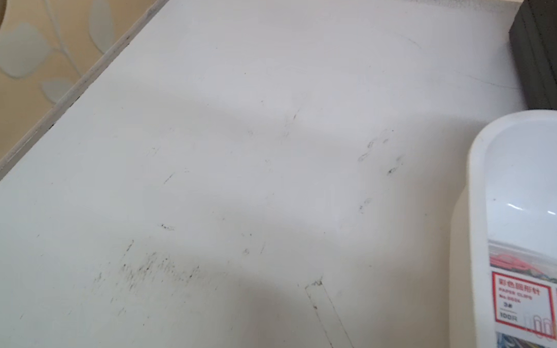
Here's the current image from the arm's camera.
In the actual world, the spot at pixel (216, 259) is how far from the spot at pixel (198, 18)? approximately 12.1 inches
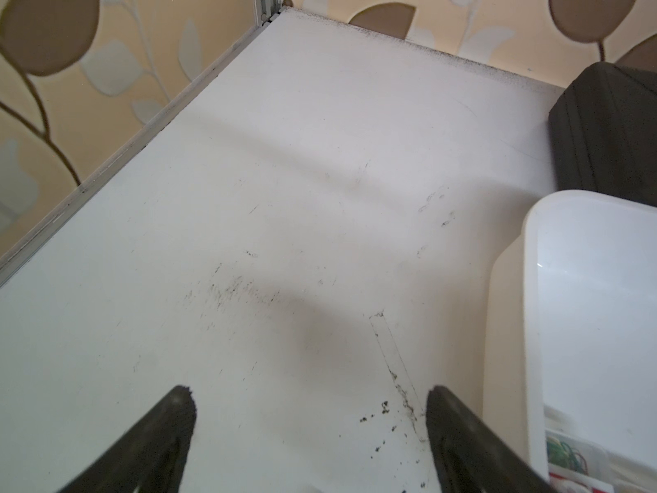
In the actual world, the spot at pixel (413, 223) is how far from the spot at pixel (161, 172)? approximately 10.0 inches
